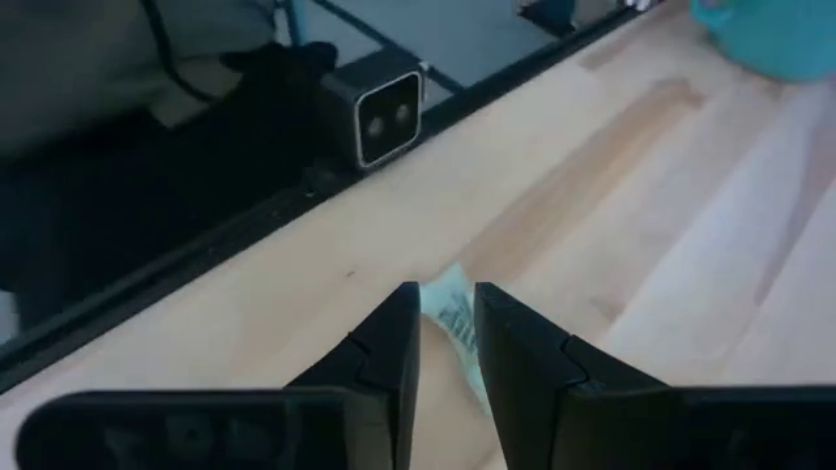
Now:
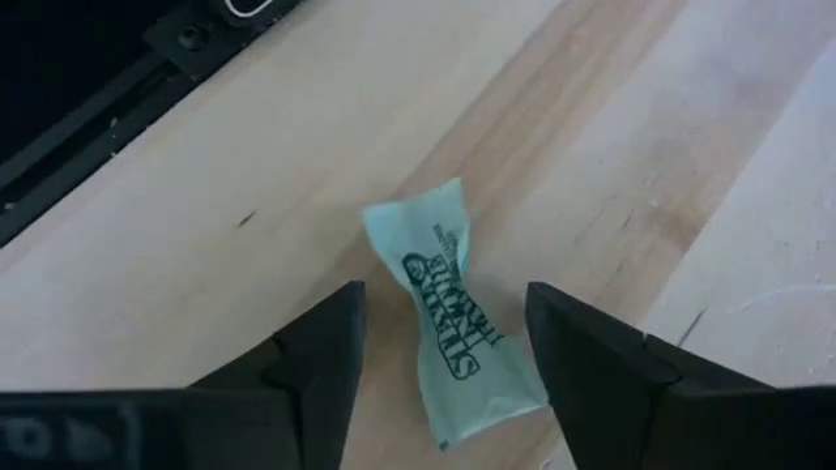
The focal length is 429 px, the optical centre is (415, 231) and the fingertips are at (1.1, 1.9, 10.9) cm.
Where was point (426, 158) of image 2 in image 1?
[458, 251]
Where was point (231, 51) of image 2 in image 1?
[350, 183]
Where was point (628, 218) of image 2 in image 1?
[577, 300]
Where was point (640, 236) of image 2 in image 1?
[584, 311]
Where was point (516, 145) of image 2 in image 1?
[513, 250]
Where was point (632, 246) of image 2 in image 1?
[579, 316]
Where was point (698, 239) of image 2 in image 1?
[620, 317]
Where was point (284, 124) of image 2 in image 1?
[376, 224]
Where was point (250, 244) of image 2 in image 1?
[351, 287]
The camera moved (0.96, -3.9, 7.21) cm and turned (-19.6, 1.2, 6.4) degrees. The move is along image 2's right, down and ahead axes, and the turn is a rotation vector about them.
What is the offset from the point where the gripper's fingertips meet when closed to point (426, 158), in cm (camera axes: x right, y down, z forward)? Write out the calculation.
Match in image 1: (458, 251)
Lens distortion: small
With the camera's turn undone = (458, 251) rotated by (19.6, -1.2, -6.4) degrees = (444, 96)
Shift in y = 96 − 158 = -62 px
Pixels from centre = 96 − 231 = -135 px
Depth = (focal length × move down − pixels from centre × move ahead) / shift = (429 × (-3.9) − (-135) × 7.21) / (-62) = (-1673.1 − (-973.35)) / (-62) = -699.75 / (-62) = 11.3 cm
Right of the camera = (x − centre x) × depth / focal length = (426 − 415) × 11.3 / 429 = 0.3 cm
Down from the camera = (y − centre y) × depth / focal length = (158 − 231) × 11.3 / 429 = -1.9 cm
Offset = (right, down, depth) − fingertips = (0.3, -1.9, 11.3) − (1.1, 1.9, 10.9) = (-0.8, -3.8, 0.4) cm
Would closing now pinch that exact spot? no
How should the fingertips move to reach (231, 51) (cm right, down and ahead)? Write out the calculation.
Match in image 1: (350, 183)
Lens distortion: small
With the camera's turn undone = (350, 183) rotated by (19.6, -1.2, -6.4) degrees = (319, 31)
Shift in x = 319 − 231 = 88 px
Pixels from centre = 319 − 415 = -96 px
Depth = (focal length × move right − pixels from centre × move ahead) / shift = (429 × 0.96 − (-96) × 7.21) / 88 = (411.84 − (-692.16)) / 88 = 1104 / 88 = 12.5 cm
Right of the camera = (x − centre x) × depth / focal length = (231 − 415) × 12.5 / 429 = -5.4 cm
Down from the camera = (y − centre y) × depth / focal length = (51 − 231) × 12.5 / 429 = -5.2 cm
Offset = (right, down, depth) − fingertips = (-5.4, -5.2, 12.5) − (1.1, 1.9, 10.9) = (-6.5, -7.1, 1.6) cm
Would closing now pinch that exact spot? no
